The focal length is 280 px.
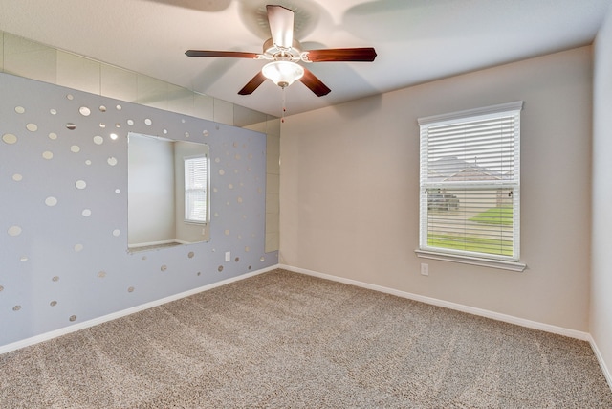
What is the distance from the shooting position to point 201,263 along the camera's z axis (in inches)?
137

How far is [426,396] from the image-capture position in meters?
1.71

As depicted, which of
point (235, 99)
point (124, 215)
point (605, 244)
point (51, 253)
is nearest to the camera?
point (605, 244)

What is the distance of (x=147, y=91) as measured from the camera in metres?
2.97

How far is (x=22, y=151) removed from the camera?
2.22 metres

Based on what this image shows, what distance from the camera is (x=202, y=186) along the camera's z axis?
3488 millimetres

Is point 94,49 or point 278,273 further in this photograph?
point 278,273

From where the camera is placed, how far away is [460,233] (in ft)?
9.72

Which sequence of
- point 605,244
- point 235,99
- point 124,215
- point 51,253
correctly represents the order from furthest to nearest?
1. point 235,99
2. point 124,215
3. point 51,253
4. point 605,244

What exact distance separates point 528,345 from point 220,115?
402 centimetres

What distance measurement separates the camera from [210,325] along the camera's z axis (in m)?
2.61

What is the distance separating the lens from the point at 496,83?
2695 mm

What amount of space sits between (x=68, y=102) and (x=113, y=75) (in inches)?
19.9

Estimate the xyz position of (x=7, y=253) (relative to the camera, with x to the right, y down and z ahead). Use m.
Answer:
(-2.34, 0.38, 2.16)

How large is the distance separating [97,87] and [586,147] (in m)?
4.37

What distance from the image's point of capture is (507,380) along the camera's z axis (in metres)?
1.86

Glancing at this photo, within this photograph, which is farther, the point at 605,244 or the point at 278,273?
the point at 278,273

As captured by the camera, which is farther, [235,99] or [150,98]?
[235,99]

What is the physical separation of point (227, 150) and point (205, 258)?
4.73 ft

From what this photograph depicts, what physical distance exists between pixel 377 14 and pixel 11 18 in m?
2.65

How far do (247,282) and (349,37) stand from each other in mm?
3150

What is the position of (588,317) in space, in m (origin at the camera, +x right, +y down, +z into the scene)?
(2.36, 0.94, 2.31)

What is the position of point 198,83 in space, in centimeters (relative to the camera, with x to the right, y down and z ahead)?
(-123, -138, 318)
